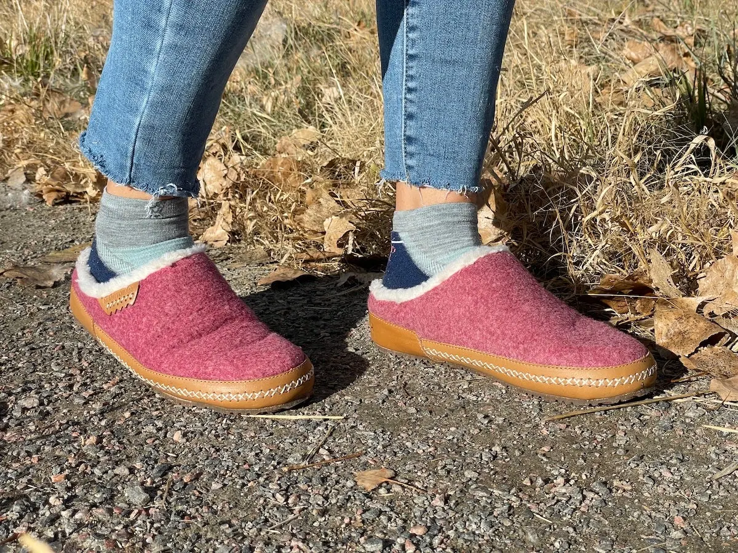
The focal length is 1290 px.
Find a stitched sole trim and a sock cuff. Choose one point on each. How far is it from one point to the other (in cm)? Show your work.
Stitched sole trim: pixel (524, 372), depth ≈ 112.4 cm
Sock cuff: pixel (141, 207), depth ≈ 112.7 cm
Gap in the image plane ≈ 36.4 cm
Depth gap = 112.7 - 112.4 = 0.3 cm
Straight-line distance = √(gap in the image plane² + depth gap²) = √(36.4² + 0.3²) = 36.4 cm
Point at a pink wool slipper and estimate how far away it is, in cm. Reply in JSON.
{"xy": [508, 330], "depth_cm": 113.3}
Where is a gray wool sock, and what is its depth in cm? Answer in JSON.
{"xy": [139, 230], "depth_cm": 114.0}
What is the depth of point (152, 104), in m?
1.060
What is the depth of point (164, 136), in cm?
107.4
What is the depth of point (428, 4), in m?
1.109
